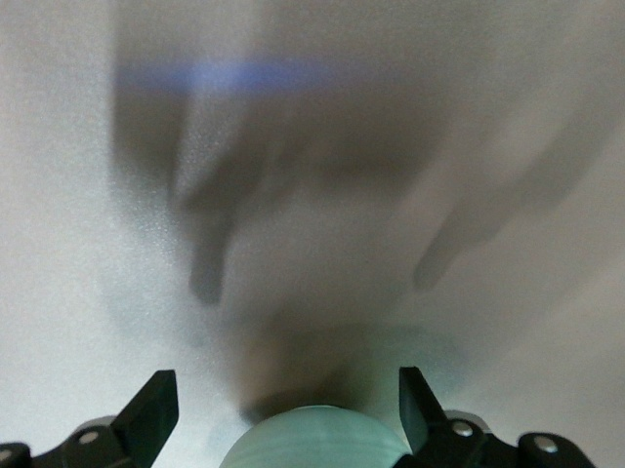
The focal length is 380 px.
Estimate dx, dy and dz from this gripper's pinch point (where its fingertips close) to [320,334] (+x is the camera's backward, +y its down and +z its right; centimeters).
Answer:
(-2.2, -1.1, 1.4)

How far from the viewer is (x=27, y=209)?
12.7 cm

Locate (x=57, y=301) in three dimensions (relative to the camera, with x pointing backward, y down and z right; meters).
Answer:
(-0.158, 0.028, -0.109)

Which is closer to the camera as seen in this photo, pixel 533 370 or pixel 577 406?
pixel 533 370

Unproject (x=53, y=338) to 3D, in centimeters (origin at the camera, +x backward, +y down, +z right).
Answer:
(-17.3, 4.8, -12.1)

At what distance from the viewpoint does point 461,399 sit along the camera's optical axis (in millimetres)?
240

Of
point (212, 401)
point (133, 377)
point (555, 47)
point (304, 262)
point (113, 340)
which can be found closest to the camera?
point (555, 47)

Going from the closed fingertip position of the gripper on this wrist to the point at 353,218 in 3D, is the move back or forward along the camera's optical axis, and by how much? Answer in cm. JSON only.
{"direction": "back", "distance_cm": 2.4}

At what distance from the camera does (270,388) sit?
0.707 ft

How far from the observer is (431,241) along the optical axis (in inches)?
5.92

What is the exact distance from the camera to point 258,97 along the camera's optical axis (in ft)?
0.355

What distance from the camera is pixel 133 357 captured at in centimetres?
18.7

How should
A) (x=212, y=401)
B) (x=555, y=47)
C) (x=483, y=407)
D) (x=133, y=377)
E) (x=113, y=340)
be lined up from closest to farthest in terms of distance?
1. (x=555, y=47)
2. (x=113, y=340)
3. (x=133, y=377)
4. (x=212, y=401)
5. (x=483, y=407)

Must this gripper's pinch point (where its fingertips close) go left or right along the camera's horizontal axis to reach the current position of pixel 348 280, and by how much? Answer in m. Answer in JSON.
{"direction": "right", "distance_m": 0.025}

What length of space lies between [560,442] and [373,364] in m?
0.117

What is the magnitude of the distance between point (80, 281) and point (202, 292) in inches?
1.89

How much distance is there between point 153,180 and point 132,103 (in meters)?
0.026

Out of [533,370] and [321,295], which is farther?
[533,370]

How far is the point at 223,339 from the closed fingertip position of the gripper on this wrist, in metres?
0.040

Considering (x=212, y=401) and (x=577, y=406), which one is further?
(x=577, y=406)

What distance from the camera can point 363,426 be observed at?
0.204 meters

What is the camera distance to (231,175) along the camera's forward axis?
4.89 inches

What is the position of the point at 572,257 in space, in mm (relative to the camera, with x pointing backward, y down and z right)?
(-162, 10, 112)

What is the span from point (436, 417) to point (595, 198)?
10.2 cm

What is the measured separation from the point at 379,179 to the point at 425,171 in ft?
0.052

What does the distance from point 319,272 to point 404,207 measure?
0.044 meters

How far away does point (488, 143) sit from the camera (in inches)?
4.86
